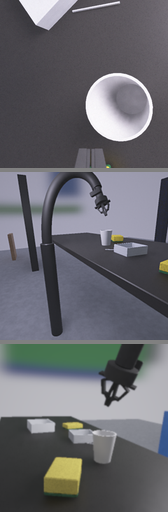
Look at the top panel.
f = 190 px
Question: Under 50 centimetres from the camera, pixel <131, 99>?
a) Yes b) No
Answer: a

Question: In this image, is the cup @ <119, 107> over 61 centimetres away from the camera?
a) Yes b) No
Answer: b

Question: Work out how far pixel <44, 28> is from the camera's viewpoint.
a) 34.8 centimetres b) 18.0 centimetres c) 9.3 centimetres
Answer: a

Question: Looking at this photo, what's the depth of pixel <41, 121>?
a) 68.6 centimetres b) 35.7 centimetres
Answer: b

Question: Roughly how far is the cup @ <119, 107> from pixel <41, 121> in the actual scene?
a) 9.0 centimetres b) 26.6 centimetres c) 15.4 centimetres d) 5.2 centimetres
Answer: c

Question: Depth reading at pixel <44, 53>?
a) 17.0 centimetres b) 149.3 centimetres c) 72.3 centimetres d) 35.1 centimetres
Answer: d

